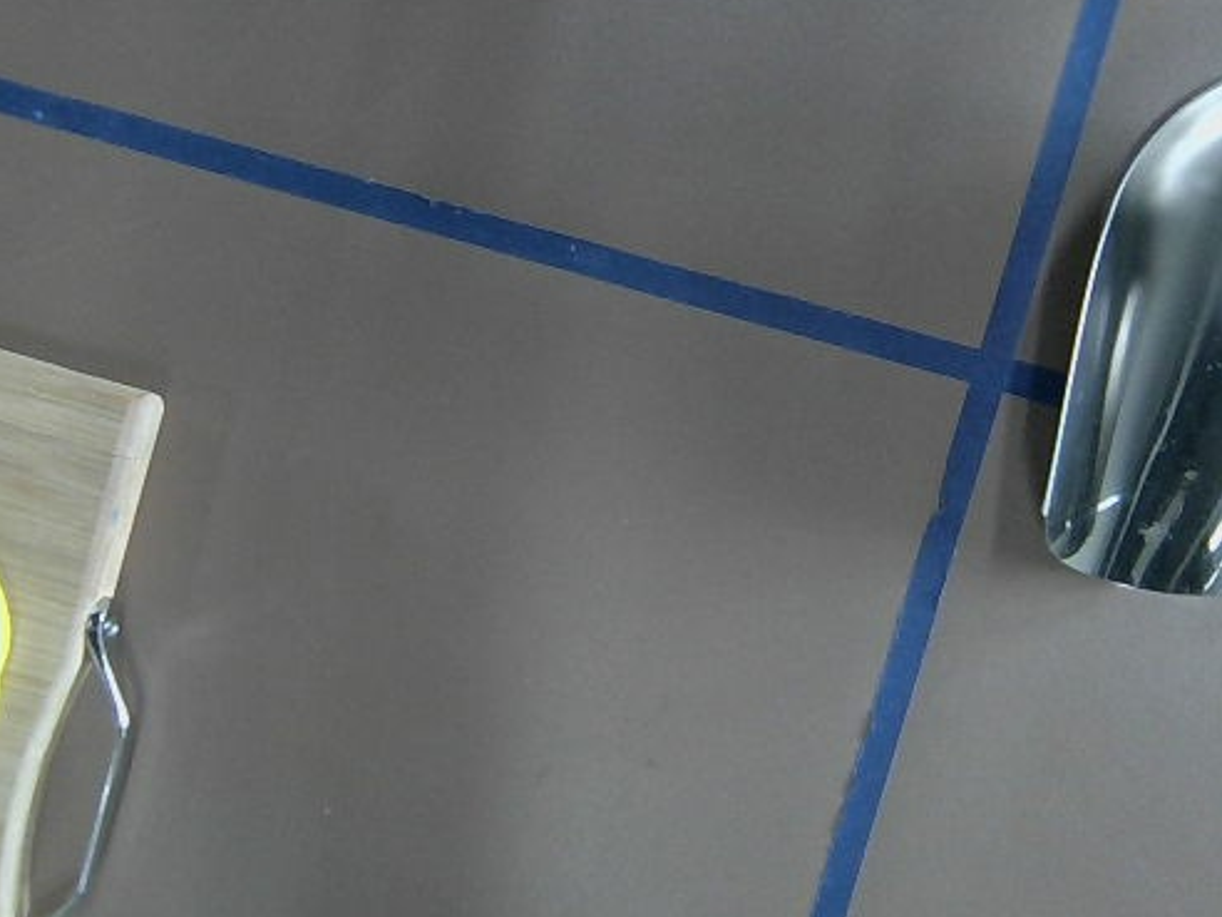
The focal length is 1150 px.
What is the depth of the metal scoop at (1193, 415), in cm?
31.2
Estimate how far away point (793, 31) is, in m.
0.334
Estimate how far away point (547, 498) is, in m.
0.341
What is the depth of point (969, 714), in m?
0.339
